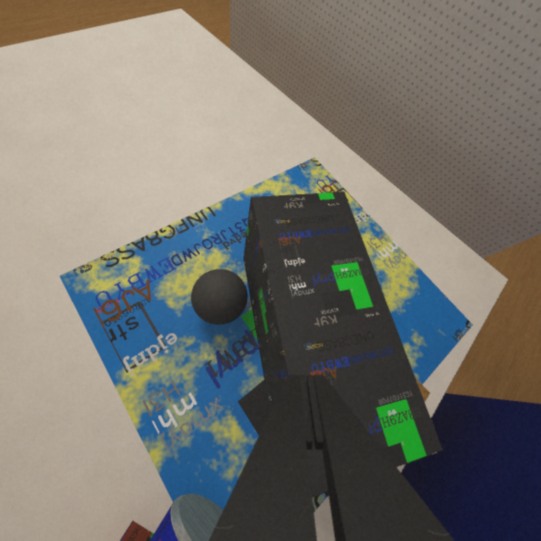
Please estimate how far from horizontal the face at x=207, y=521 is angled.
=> 90°
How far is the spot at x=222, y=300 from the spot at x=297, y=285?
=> 96 millimeters
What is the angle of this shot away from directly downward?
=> 24°
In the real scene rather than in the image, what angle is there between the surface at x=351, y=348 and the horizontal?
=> 0°
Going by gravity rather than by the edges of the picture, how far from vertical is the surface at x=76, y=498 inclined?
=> 90°
